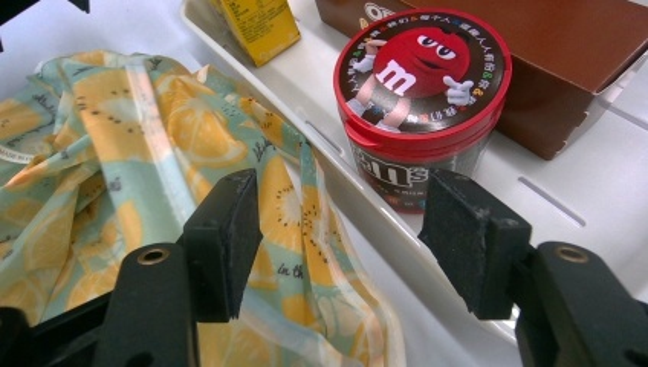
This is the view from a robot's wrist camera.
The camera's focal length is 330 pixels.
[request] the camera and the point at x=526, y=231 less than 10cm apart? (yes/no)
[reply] Yes.
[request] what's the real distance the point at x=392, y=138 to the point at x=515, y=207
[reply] 9.0cm.
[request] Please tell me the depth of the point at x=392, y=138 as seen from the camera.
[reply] 11.6cm.
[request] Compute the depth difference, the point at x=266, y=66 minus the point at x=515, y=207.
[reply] 8.7cm.
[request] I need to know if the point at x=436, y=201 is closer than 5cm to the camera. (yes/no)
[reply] No.
